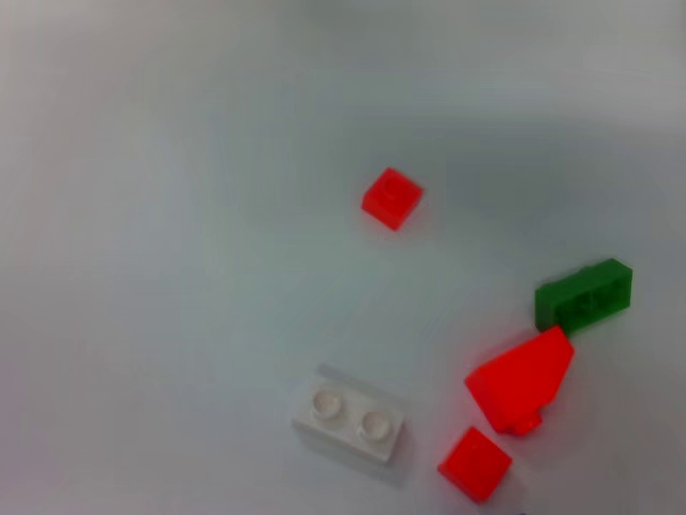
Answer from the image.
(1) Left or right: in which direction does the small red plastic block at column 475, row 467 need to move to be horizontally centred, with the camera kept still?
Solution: left
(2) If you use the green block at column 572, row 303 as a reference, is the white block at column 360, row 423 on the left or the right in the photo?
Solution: left
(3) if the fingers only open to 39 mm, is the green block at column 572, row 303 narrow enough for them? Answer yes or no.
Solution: yes
